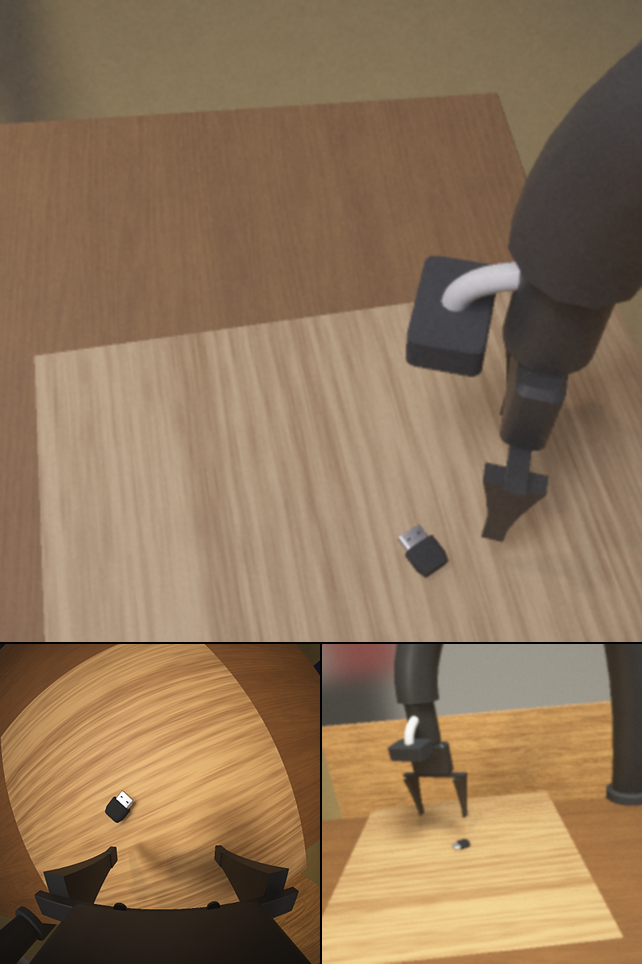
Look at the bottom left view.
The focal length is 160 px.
Measured only along the gripper's pointing direction, how far away from the fingertips is the plug at <119, 806>? No need to be exact.
3 centimeters

The plug at <119, 806> right of the gripper?
1) No
2) Yes
1

Teleop check: in the wrist view, should I jog up or down to line up with the plug at <119, 806>, and how far?
1) up: 4 centimeters
2) down: 4 centimeters
1

